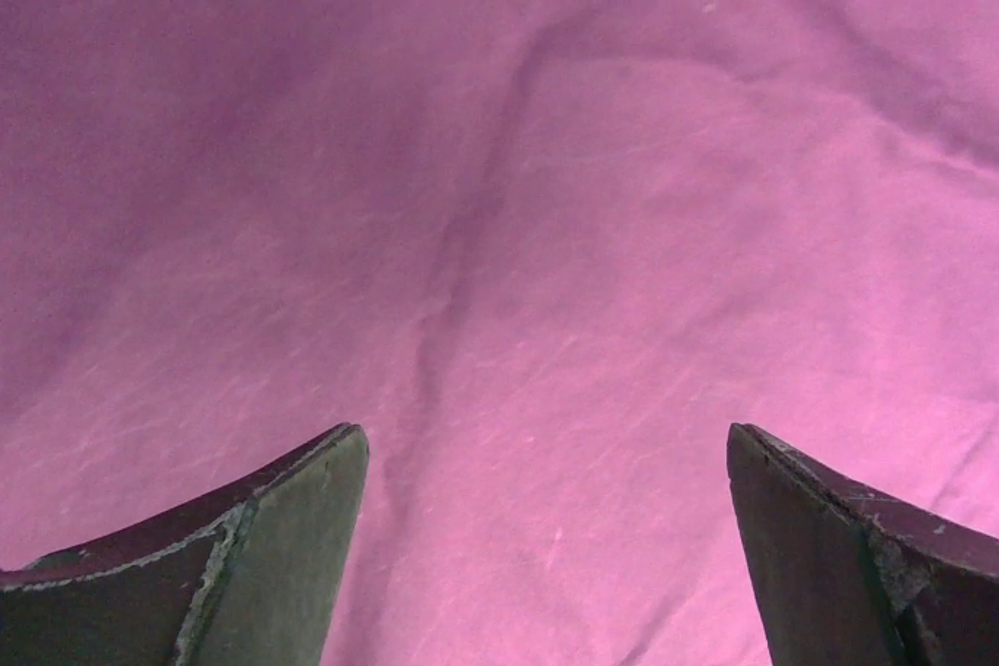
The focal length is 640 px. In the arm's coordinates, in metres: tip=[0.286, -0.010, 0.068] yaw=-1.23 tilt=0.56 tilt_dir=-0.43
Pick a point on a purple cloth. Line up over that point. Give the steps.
Purple cloth: pixel (544, 233)
Going straight down, the gripper lands at: (477, 344)
Offset right in the image ≈ 0.020 m
Offset up in the image ≈ 0.032 m
Image right, in the arm's axes = (cos(yaw), sin(yaw)) = (cos(-1.23), sin(-1.23)) = (0.334, -0.942)
Image up, in the arm's axes = (-sin(yaw), cos(yaw)) = (0.942, 0.334)
Move = offset right × image right + offset up × image up = 0.020 × (0.334, -0.942) + 0.032 × (0.942, 0.334) = (0.037, -0.008) m
Target = tip + move = (0.286, -0.010) + (0.037, -0.008) = (0.323, -0.018) m
Length of the move = √(0.037² + (-0.008)²) = 0.038 m
Lined up already (within 0.02 m)? 0.038 ≥ 0.02, so no
